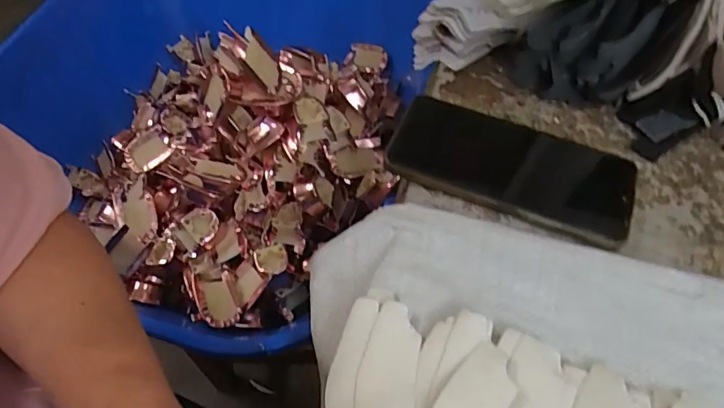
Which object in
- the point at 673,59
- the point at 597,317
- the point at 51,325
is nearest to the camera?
the point at 51,325

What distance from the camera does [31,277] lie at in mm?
232

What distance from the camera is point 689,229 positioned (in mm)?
351

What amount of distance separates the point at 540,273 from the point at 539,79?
0.557ft

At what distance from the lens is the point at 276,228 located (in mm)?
467

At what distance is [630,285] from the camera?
312mm

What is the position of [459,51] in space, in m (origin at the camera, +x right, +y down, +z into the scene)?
(0.081, -0.128, 0.435)

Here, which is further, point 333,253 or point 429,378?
point 333,253

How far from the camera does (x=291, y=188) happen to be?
472 mm

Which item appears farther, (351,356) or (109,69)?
(109,69)

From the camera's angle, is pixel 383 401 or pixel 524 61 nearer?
pixel 383 401

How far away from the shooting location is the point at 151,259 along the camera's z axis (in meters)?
0.47

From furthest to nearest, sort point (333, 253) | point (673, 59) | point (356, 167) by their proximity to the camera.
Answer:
point (356, 167) → point (673, 59) → point (333, 253)

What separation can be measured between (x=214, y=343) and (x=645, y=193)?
33.1cm

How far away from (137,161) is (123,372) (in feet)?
1.28

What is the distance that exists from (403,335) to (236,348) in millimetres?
154

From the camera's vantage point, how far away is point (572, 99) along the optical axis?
41.7 cm

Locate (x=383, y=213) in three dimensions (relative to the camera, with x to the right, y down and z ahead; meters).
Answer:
(0.014, 0.007, 0.334)

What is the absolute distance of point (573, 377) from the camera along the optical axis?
0.27 metres

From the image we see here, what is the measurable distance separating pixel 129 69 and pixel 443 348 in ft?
2.22

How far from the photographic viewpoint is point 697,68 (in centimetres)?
39.0

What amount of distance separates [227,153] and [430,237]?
243 millimetres

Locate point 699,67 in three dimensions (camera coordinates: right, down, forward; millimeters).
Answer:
(243, -98, 390)
